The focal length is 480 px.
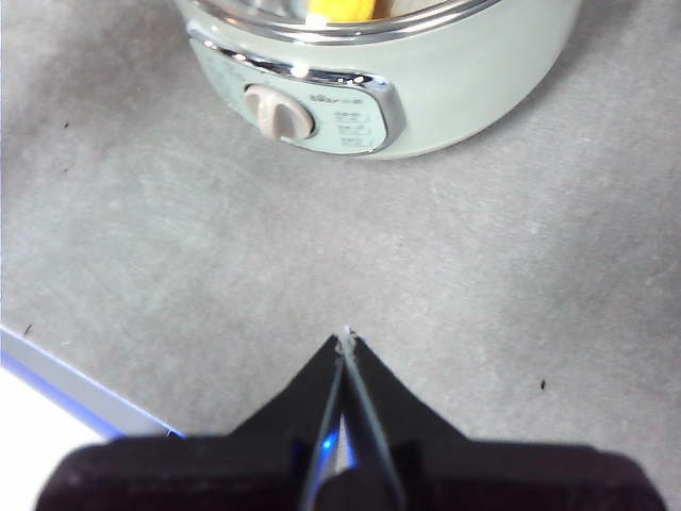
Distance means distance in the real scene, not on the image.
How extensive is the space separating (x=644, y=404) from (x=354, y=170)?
0.227 m

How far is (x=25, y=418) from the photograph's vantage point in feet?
1.091

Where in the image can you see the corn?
(341, 10)

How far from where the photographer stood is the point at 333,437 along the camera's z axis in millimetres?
102

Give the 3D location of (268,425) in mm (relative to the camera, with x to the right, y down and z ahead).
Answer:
(-14, 29, 82)

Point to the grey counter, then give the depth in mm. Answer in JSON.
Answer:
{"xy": [511, 266], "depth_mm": 303}

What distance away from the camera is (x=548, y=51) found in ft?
0.886

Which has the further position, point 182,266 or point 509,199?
point 182,266

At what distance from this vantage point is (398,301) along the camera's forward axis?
310mm

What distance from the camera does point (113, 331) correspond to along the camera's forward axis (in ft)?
1.102

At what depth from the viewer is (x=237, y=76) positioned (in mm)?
244

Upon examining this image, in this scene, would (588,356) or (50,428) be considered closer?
(588,356)

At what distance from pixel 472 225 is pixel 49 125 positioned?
34.0 centimetres

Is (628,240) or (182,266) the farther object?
(182,266)

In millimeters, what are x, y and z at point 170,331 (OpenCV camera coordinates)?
(-122, 53, 330)

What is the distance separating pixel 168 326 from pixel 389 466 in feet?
0.946

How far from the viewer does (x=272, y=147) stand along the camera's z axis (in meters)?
0.350

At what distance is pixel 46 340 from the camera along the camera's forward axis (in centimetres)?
34.2

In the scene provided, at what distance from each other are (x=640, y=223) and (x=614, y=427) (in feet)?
0.404
